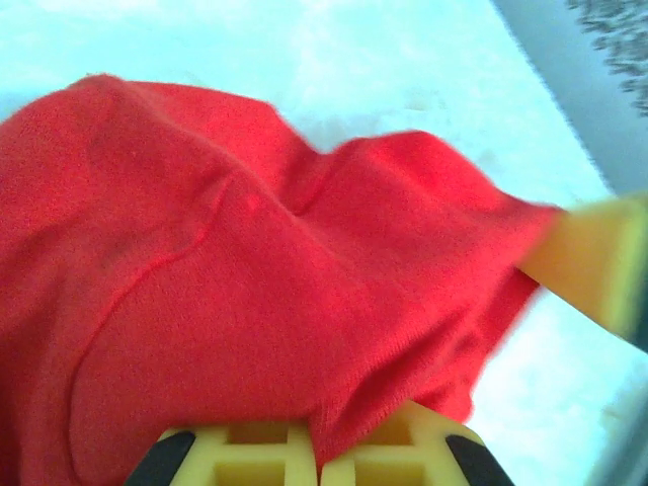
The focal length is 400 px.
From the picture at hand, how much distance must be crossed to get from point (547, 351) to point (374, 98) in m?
0.249

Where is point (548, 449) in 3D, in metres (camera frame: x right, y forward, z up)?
(0.168, 0.286, -0.147)

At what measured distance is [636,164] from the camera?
47.6cm

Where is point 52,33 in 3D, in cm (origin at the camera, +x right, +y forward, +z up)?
(-15.6, 23.2, 12.5)

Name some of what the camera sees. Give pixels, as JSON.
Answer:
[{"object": "red cloth", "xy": [203, 284]}]

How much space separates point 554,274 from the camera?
0.118m

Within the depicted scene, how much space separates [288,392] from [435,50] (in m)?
0.407

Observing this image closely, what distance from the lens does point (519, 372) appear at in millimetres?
298

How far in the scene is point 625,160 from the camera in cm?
48.2

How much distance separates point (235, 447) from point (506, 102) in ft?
1.473

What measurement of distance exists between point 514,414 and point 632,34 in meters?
0.439

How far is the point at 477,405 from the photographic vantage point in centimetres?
27.2

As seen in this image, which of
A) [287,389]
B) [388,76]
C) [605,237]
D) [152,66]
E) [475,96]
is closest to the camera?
[287,389]

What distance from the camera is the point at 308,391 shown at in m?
0.068

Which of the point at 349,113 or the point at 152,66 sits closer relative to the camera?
the point at 152,66

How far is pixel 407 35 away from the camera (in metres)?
0.378

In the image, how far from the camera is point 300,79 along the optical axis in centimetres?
30.2

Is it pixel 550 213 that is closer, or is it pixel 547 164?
pixel 550 213
